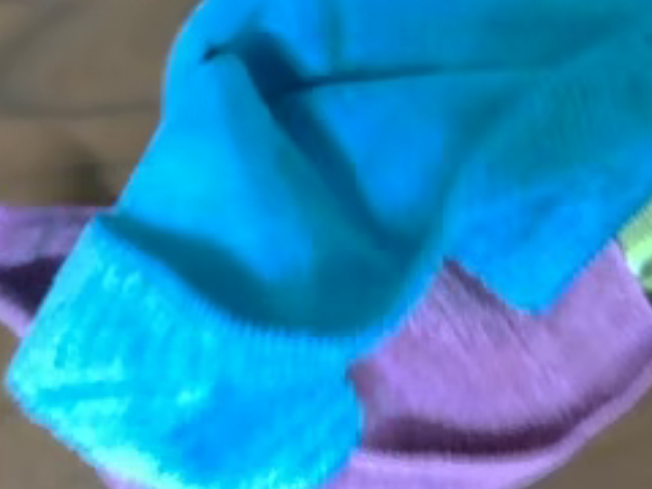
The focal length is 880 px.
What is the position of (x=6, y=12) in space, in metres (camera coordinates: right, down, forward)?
(-0.119, -0.088, 0.357)

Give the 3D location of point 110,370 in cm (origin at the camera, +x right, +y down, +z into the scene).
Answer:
(-5.4, 3.2, 22.9)

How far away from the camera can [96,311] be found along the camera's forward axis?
0.747ft

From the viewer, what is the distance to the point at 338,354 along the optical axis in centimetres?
20.1

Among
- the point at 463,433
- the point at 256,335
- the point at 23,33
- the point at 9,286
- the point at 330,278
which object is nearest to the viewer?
the point at 256,335

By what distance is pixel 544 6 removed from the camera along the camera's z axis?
0.883 ft

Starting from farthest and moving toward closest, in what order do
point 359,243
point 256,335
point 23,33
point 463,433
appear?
point 23,33
point 463,433
point 359,243
point 256,335

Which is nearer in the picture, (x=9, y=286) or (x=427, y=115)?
(x=427, y=115)

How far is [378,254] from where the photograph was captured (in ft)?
0.797

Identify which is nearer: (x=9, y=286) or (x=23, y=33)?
(x=9, y=286)

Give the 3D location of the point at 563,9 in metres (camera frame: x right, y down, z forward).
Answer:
(0.073, -0.071, 0.266)

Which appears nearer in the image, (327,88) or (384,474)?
(384,474)

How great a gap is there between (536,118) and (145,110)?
0.555 feet

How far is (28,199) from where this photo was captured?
338mm

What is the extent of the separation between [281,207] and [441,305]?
0.058 meters

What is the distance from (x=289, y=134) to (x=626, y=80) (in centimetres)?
10.5

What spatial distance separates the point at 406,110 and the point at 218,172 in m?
0.062

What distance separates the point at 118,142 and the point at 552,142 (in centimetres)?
17.6

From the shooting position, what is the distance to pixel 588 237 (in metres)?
0.244

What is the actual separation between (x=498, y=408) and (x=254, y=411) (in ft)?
0.266

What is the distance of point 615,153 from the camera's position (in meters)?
0.231

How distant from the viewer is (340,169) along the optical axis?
0.875 ft

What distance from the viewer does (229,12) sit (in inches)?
10.93
